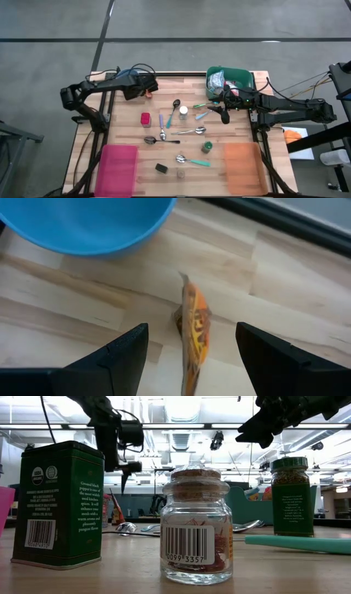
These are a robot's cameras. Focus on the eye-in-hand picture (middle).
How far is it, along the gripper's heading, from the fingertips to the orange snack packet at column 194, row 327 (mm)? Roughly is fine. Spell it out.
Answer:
Eight millimetres.
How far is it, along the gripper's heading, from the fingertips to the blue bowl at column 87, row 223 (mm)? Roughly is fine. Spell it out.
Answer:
One hundred twenty-three millimetres.
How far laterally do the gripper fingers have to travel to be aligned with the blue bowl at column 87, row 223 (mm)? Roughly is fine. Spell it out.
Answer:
One hundred thirteen millimetres left.
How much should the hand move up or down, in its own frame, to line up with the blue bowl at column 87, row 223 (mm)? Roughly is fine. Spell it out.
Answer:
Sixty-eight millimetres up.
